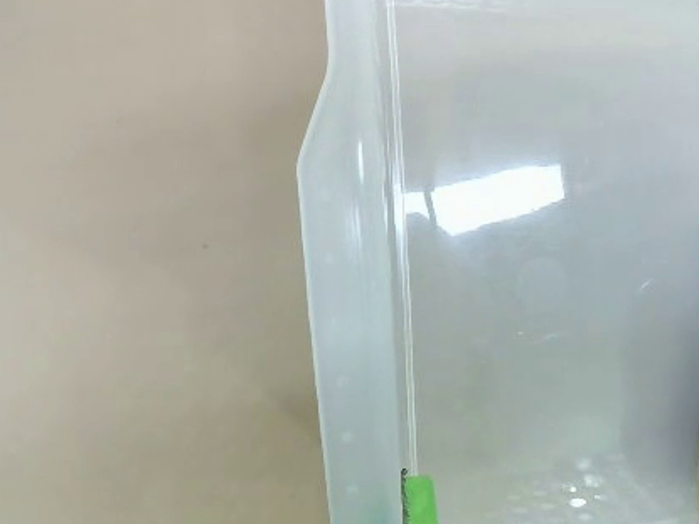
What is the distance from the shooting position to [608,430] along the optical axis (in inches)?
7.06

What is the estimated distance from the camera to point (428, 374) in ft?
0.579

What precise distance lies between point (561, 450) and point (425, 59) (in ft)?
0.414

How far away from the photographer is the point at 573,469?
18.2cm

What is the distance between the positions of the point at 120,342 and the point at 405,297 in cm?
10.8

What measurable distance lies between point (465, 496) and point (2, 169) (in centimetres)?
20.2

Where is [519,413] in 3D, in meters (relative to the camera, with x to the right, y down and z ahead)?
(0.052, 0.046, 0.178)

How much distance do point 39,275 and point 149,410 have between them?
0.066 meters

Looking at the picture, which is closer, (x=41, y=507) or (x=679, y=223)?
(x=679, y=223)

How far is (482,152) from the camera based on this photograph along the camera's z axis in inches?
6.52

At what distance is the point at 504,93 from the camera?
0.163m

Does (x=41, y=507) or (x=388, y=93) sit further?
(x=41, y=507)

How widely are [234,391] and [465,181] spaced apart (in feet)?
0.354

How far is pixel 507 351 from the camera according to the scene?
6.89 inches

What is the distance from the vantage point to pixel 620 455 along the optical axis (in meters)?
0.181

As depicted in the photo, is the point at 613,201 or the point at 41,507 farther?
the point at 41,507

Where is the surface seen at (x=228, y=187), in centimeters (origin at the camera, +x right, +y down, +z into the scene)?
(-3.9, -2.4, 19.6)

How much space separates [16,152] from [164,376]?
0.100 meters

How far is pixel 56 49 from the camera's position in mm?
191

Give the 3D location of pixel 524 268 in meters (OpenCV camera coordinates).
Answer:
(0.050, 0.001, 0.171)

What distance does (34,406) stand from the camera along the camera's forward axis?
8.66 inches
